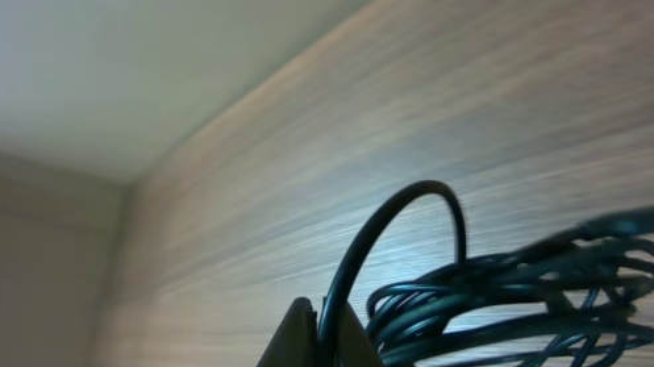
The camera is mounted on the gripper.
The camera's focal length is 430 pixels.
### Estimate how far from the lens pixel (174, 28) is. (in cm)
51.2 centimeters

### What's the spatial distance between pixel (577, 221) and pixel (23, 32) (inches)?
24.7 inches

